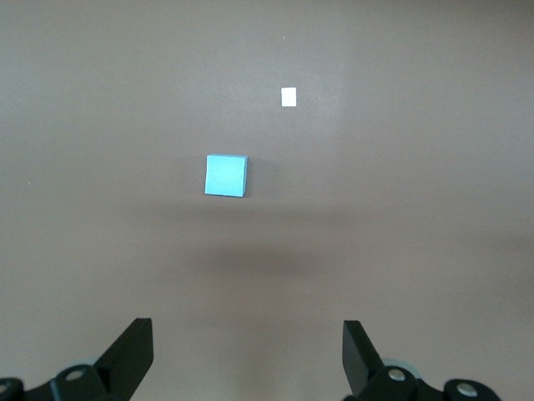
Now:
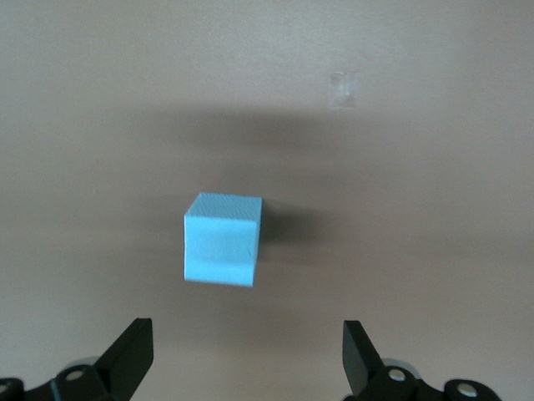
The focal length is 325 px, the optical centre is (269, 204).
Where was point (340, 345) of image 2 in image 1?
[297, 257]
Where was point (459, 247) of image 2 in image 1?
[361, 186]
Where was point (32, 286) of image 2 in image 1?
[100, 220]
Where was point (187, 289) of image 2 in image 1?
[200, 219]
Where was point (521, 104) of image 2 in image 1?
[379, 104]
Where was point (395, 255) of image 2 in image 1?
[325, 192]
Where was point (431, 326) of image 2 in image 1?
[353, 241]
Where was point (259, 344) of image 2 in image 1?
[245, 259]
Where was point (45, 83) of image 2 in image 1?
[130, 93]
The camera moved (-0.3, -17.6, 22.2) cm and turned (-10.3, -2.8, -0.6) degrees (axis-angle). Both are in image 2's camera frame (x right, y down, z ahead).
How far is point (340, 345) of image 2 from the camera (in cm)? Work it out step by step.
Match in image 1: (297, 257)
Lens distortion: small
Corrected for the turn = (297, 257) rotated by (10.3, 2.8, 0.6) degrees = (312, 199)
Disparity in y = 199 - 345 = -146 px
Pixels from centre = 199 - 204 = -5 px
Depth = (focal length * move down - pixels from centre * move ahead) / disparity = (325 * (-17.6) - (-5) * 22.2) / (-146) = (-5720 - (-111)) / (-146) = -5609 / (-146) = 38.4 cm
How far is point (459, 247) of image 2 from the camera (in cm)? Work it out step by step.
Match in image 1: (361, 186)
Lens distortion: small
Corrected for the turn = (361, 186) rotated by (10.3, 2.8, 0.6) degrees = (382, 126)
Disparity in y = 126 - 247 = -121 px
Pixels from centre = 126 - 204 = -78 px
Depth = (focal length * move down - pixels from centre * move ahead) / disparity = (325 * (-17.6) - (-78) * 22.2) / (-121) = (-5720 - (-1731.6)) / (-121) = -3988.4 / (-121) = 33.0 cm
